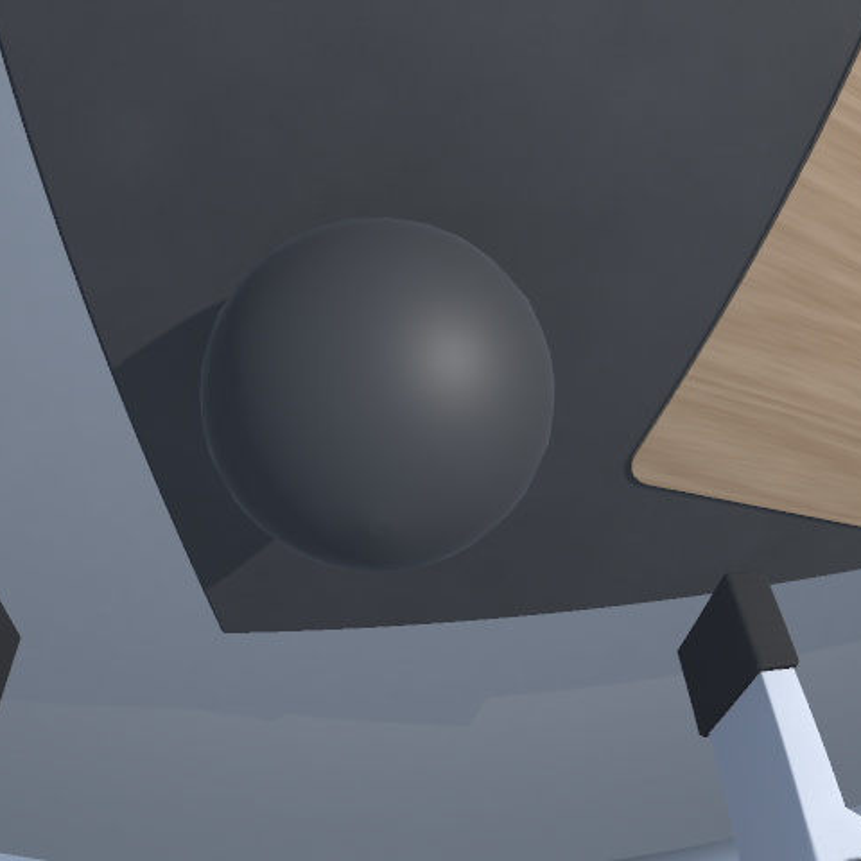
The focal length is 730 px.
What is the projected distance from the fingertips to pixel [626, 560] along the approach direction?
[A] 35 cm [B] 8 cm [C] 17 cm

B

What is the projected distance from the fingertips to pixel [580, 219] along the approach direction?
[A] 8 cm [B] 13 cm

A

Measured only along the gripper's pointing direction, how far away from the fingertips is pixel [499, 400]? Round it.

3 cm

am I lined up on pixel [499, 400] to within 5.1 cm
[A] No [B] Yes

B

